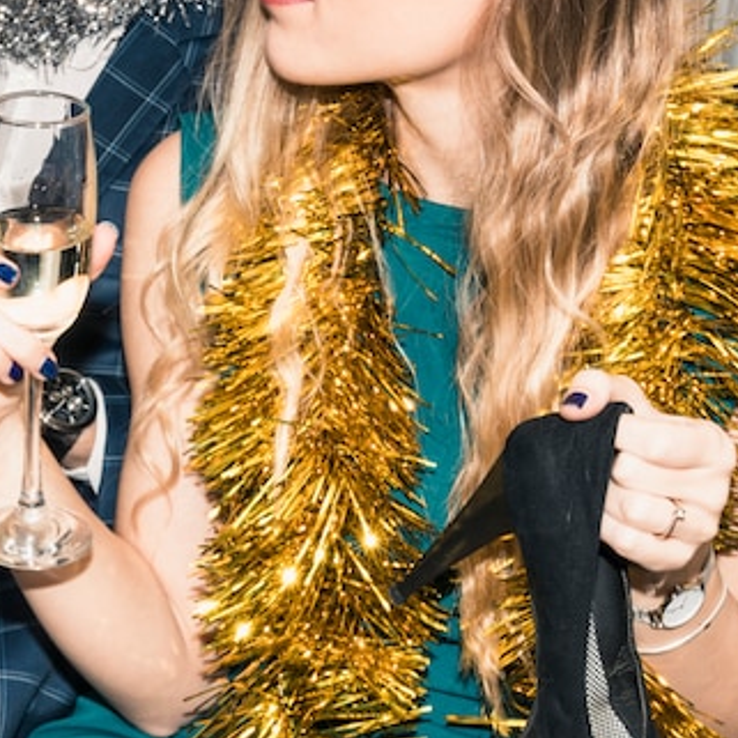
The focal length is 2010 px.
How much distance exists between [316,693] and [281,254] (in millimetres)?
315

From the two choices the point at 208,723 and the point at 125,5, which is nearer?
the point at 208,723

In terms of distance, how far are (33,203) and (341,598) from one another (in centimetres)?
38

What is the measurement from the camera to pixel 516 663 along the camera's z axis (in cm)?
141

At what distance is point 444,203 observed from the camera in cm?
148

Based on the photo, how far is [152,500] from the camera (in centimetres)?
146

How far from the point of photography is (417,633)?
1.41m

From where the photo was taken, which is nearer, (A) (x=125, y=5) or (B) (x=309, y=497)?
(B) (x=309, y=497)

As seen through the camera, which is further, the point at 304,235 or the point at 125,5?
the point at 125,5

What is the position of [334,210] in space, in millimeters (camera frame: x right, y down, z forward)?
(-25, -114, 1451)

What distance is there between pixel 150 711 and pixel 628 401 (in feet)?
1.54

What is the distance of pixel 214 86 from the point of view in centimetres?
155

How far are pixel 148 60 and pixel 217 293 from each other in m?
0.38

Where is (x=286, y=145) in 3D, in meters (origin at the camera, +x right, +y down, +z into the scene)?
(-0.06, -0.16, 1.49)

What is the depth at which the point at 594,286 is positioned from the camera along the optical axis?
1411 millimetres

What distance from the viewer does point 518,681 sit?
1.41 metres

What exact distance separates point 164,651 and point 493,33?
489 mm

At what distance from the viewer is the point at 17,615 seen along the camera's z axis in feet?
5.28

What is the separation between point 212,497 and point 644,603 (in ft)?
1.09

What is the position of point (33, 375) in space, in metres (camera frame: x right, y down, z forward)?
(-0.21, 0.00, 1.23)

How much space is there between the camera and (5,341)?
1.21 m
